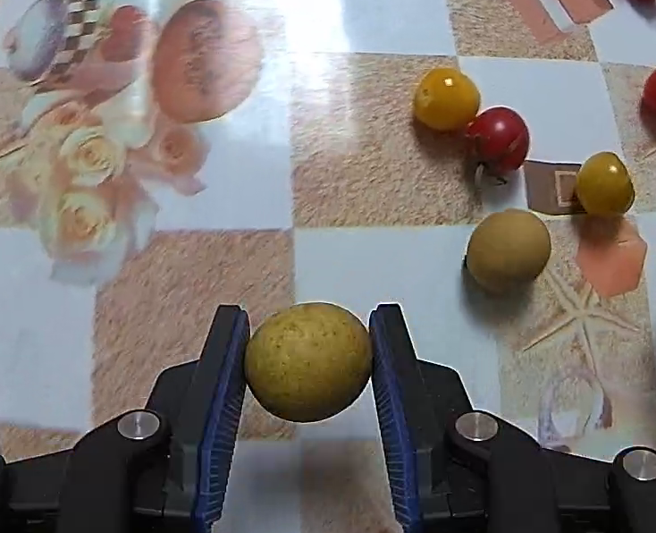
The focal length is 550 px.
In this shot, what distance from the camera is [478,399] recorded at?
0.17 meters

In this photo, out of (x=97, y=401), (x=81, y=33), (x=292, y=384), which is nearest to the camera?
(x=292, y=384)

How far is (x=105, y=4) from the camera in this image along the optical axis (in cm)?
18.9

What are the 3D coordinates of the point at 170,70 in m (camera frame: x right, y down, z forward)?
(-0.058, -0.070, 0.185)

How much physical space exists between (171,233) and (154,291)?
0.065 ft

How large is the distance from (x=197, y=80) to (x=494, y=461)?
0.528 feet

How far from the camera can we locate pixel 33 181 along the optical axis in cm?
17.3

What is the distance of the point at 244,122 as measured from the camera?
18.3 centimetres

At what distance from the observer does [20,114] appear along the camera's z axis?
178 millimetres

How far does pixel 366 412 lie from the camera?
0.17m

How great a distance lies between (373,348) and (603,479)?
57mm

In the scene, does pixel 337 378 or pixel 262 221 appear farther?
pixel 262 221

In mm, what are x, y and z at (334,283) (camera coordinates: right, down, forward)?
(2, 6, 174)

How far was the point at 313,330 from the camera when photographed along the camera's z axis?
112mm

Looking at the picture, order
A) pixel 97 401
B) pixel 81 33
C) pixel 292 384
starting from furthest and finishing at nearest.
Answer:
pixel 81 33, pixel 97 401, pixel 292 384

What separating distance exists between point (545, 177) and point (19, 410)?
19.9 centimetres

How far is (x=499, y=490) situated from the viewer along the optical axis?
72mm

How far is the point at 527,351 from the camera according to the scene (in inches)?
6.86

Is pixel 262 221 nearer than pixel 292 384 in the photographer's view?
No

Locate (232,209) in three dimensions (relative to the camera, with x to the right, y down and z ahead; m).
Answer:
(-0.031, -0.018, 0.177)

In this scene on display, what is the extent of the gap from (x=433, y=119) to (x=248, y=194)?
6.6 centimetres

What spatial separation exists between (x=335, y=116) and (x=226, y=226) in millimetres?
54

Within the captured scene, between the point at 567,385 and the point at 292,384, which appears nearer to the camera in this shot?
the point at 292,384
